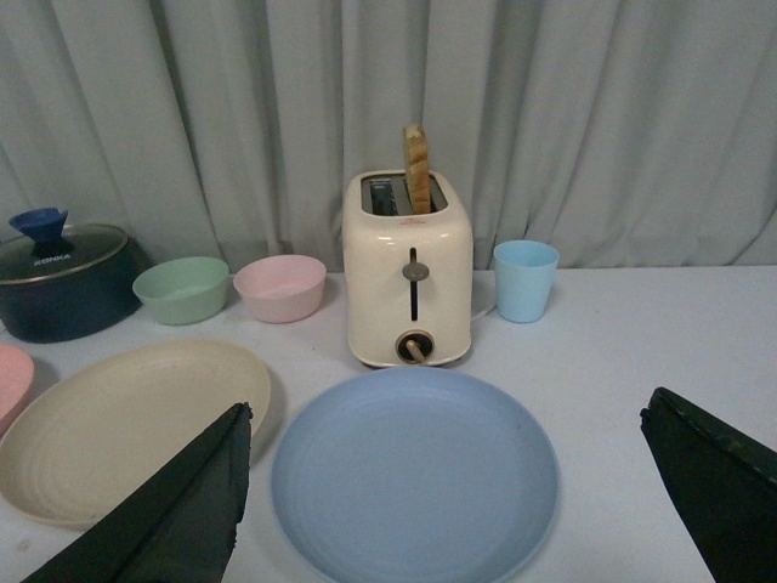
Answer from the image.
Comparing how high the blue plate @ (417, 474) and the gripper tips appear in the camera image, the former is lower.
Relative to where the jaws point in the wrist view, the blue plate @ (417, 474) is 257 mm down.
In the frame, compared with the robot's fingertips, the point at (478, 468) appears lower.
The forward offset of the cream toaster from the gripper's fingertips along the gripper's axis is 329 mm.
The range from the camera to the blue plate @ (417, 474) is 399 mm.
